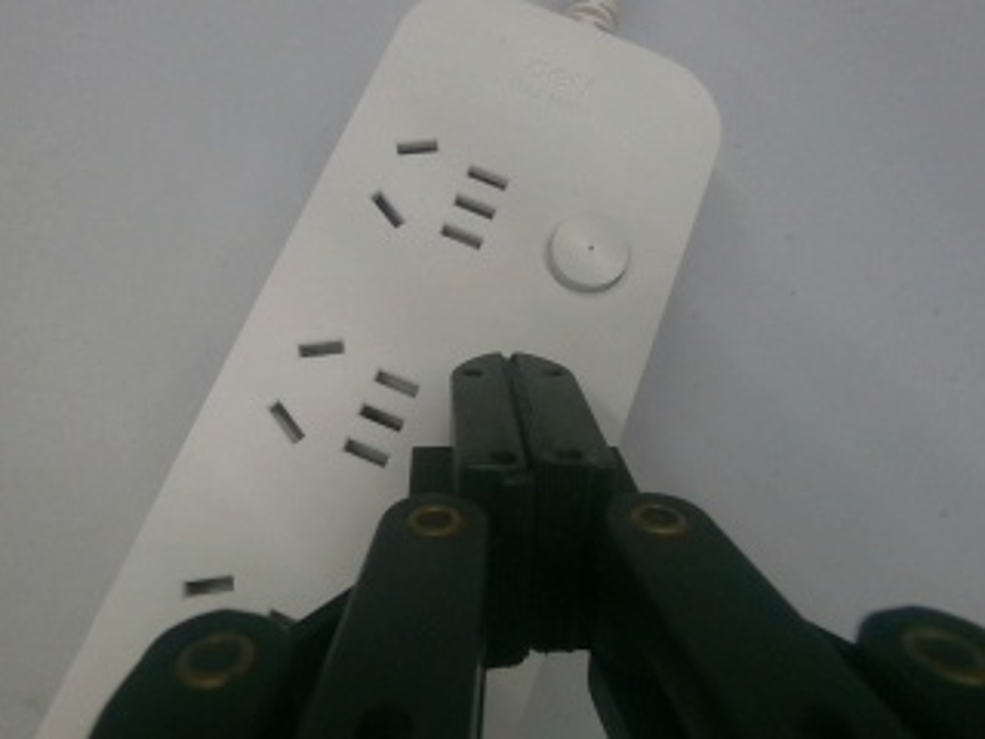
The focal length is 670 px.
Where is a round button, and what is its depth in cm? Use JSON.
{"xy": [589, 247], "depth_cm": 11.9}
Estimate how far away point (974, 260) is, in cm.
16.1
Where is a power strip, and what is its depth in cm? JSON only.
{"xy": [490, 235], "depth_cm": 12.0}
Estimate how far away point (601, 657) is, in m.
0.074
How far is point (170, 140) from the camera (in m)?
0.156
